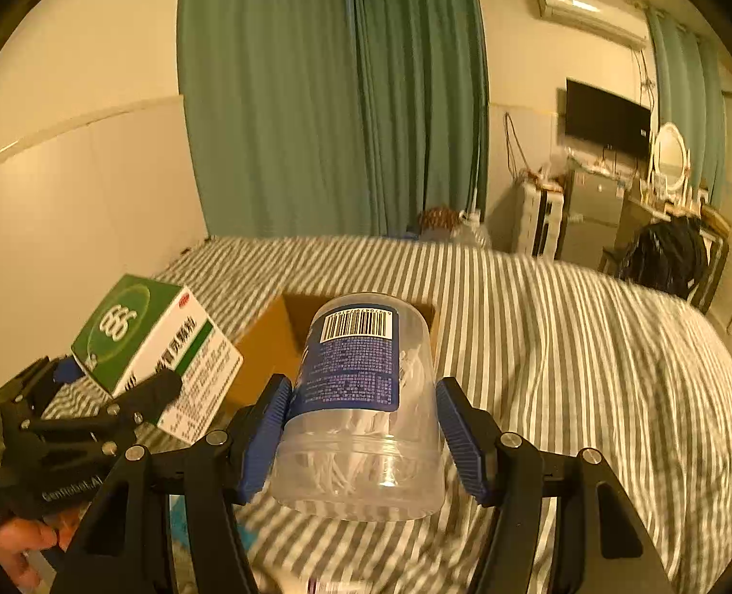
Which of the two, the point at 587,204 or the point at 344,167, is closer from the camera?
the point at 587,204

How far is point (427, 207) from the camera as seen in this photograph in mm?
2298

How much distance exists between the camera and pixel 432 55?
1582mm

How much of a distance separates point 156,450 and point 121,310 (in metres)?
0.30

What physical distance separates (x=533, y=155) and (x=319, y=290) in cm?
195.6

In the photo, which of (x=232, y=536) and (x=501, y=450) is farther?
(x=501, y=450)

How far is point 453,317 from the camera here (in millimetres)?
474

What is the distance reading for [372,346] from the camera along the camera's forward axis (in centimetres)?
10.8

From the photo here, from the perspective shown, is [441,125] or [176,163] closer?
[176,163]

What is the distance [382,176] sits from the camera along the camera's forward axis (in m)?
2.21

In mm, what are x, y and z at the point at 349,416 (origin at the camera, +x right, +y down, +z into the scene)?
(-5, 37, 87)

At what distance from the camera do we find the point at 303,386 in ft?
0.34

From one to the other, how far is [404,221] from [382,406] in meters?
2.41

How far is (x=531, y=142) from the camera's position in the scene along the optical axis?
1638 mm

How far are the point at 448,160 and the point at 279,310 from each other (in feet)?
6.96

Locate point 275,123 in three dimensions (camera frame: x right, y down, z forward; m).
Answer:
(-0.402, -0.779, 1.122)

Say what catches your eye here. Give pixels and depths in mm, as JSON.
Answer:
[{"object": "grey-and-white striped bed", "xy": [557, 366], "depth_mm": 346}, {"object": "open brown cardboard box", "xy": [264, 346], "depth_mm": 374}]

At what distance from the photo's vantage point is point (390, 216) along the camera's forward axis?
7.847ft
